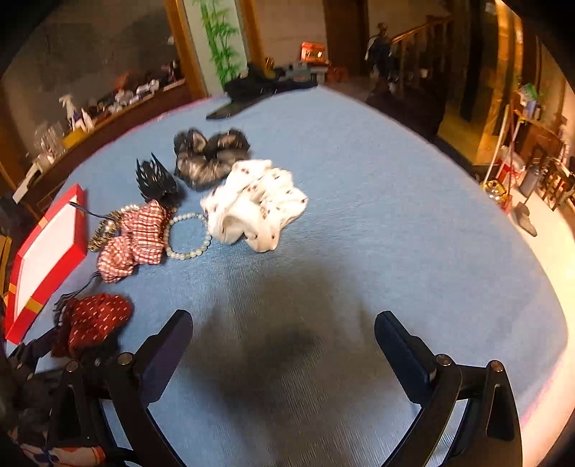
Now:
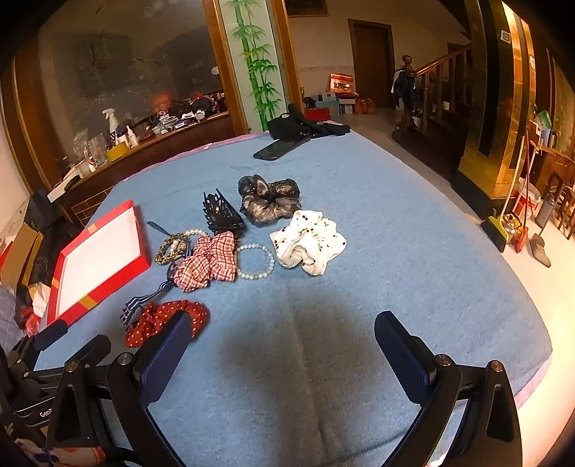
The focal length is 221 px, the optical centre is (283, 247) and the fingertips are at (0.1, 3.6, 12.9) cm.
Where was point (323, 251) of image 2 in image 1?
[271, 217]
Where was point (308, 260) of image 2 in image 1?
[249, 233]
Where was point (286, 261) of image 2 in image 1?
[219, 236]
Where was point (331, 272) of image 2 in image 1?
[288, 242]
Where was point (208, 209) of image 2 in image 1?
[142, 179]
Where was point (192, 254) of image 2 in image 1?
[120, 235]
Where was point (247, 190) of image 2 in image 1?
[182, 148]
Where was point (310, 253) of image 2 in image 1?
[249, 224]
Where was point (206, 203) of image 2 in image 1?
[140, 172]
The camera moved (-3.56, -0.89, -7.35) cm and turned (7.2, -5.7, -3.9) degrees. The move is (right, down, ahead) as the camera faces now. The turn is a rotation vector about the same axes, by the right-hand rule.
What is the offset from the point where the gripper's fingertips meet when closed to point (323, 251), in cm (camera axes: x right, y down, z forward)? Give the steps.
In image 1: (271, 217)
Lens distortion: small
With the camera's turn undone = (271, 217) rotated by (-7.2, 5.7, 3.9) degrees = (294, 245)
Shift in x = 294 - 323 = -29 px
Pixels from centre = 294 - 283 = 11 px
Depth = (focal length * move right - pixels from centre * move ahead) / shift = (221 * (-3.56) - 11 * (-7.35)) / (-29) = (-786.76 - (-80.85)) / (-29) = -705.91 / (-29) = 24.3 cm
Right of the camera = (x - centre x) * depth / focal length = (323 - 283) * 24.3 / 221 = 4.4 cm
Down from the camera = (y - centre y) * depth / focal length = (251 - 247) * 24.3 / 221 = 0.4 cm
Offset = (right, down, depth) - fingertips = (4.4, 0.4, 24.3) - (0.1, 3.6, 12.9) = (4.3, -3.2, 11.4) cm
If I closed now, would that point be between the fingertips? no
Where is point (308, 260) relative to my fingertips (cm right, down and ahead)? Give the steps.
In image 1: (249, 233)
Lens distortion: small
With the camera's turn undone = (249, 233) rotated by (-7.2, 5.7, 3.9) degrees = (271, 259)
Shift in x = 271 - 308 = -37 px
Pixels from centre = 271 - 283 = -12 px
Depth = (focal length * move right - pixels from centre * move ahead) / shift = (221 * (-3.56) - (-12) * (-7.35)) / (-37) = (-786.76 - 88.2) / (-37) = -874.96 / (-37) = 23.6 cm
Right of the camera = (x - centre x) * depth / focal length = (308 - 283) * 23.6 / 221 = 2.7 cm
Down from the camera = (y - centre y) * depth / focal length = (260 - 247) * 23.6 / 221 = 1.4 cm
Offset = (right, down, depth) - fingertips = (2.7, 1.4, 23.6) - (0.1, 3.6, 12.9) = (2.6, -2.2, 10.7) cm
If I closed now, would that point be between the fingertips? no
